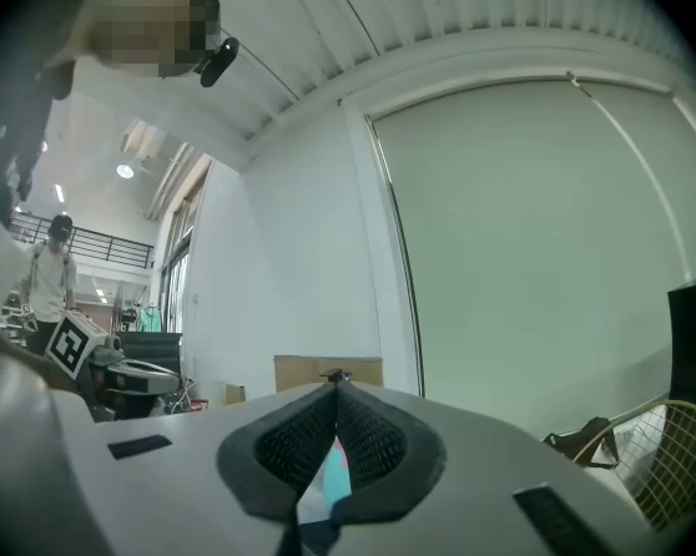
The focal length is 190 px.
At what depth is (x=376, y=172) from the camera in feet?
2.746

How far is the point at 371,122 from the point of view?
112.4cm

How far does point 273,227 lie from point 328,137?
0.695 meters

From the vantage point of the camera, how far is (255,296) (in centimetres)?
111.0

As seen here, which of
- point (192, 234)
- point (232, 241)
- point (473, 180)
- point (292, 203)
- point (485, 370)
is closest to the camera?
point (485, 370)

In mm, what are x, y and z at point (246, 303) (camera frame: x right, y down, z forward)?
(-675, 167, 1144)

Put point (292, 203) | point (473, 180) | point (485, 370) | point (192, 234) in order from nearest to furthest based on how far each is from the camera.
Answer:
point (485, 370) → point (473, 180) → point (292, 203) → point (192, 234)

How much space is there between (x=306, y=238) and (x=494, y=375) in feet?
3.618

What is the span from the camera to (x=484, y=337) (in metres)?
0.672

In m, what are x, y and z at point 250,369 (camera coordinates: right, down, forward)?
(-0.618, 0.579, 1.026)

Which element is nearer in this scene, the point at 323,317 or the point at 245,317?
the point at 323,317

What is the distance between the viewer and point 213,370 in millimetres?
1248

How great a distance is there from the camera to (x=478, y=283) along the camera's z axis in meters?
0.720

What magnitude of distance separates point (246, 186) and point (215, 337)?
133.2 centimetres

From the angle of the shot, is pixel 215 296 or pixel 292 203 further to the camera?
pixel 215 296

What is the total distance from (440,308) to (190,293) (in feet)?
7.793

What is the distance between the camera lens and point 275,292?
1.025 meters

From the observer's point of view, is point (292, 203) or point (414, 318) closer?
point (414, 318)

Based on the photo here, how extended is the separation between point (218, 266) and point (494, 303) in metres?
1.903

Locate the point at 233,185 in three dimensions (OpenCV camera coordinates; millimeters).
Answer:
(-1139, -951, 1616)

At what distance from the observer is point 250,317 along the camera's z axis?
1.102 m

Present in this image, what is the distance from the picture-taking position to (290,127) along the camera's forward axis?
126.5 centimetres

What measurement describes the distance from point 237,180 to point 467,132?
1932 mm
